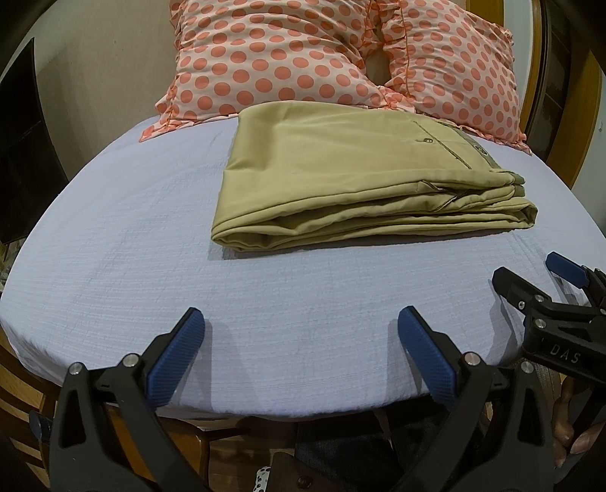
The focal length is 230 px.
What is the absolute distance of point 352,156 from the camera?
0.625 ft

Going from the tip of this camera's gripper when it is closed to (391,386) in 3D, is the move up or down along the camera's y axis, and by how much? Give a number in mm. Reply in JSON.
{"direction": "down", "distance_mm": 32}

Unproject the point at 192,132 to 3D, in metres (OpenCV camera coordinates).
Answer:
(-0.176, -0.183, 0.309)

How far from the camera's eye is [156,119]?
0.41 m

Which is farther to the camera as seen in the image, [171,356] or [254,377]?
[254,377]

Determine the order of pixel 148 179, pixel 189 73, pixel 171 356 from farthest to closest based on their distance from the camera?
pixel 189 73 → pixel 148 179 → pixel 171 356

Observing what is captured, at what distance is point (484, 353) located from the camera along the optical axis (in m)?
0.09

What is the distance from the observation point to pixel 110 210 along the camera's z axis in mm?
183

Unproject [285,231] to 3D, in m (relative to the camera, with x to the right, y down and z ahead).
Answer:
(-0.010, -0.009, 0.136)

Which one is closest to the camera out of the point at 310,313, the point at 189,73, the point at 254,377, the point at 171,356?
the point at 171,356

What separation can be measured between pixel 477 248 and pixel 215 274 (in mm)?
194

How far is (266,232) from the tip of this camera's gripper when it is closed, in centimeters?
4.8

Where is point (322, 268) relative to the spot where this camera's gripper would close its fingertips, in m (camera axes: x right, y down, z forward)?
(0.012, -0.022, 0.008)

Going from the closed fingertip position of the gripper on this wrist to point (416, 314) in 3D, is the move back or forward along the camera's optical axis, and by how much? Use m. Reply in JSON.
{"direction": "back", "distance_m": 0.033}

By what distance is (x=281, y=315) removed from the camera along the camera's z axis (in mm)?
118

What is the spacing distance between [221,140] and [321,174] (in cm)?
18.5

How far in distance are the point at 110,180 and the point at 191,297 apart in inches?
10.11

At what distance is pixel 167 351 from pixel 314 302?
79 mm

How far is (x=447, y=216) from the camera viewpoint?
0.496ft

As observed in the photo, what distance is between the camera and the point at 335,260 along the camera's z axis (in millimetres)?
142

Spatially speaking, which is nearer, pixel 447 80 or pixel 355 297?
pixel 355 297

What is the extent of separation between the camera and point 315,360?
0.334ft

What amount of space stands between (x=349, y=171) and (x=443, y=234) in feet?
0.29

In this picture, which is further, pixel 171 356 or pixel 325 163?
pixel 325 163

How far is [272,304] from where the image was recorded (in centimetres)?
12.2

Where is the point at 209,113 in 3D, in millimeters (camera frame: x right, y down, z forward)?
(-165, -235, 336)

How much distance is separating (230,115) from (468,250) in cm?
39.4
